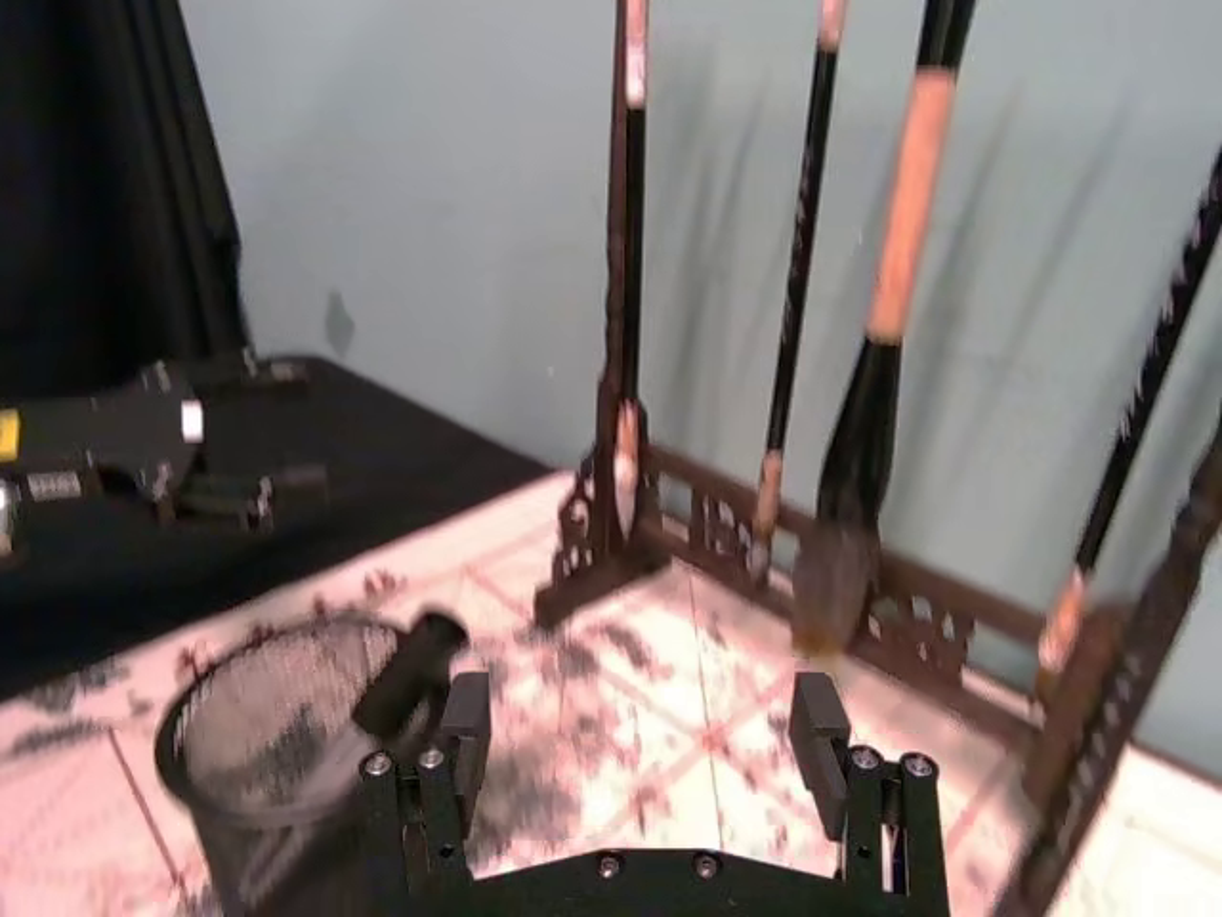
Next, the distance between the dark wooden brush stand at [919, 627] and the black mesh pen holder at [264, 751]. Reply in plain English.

Estimated: 28.5 centimeters.

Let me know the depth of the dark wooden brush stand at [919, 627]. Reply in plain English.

Roughly 30.6 centimeters.

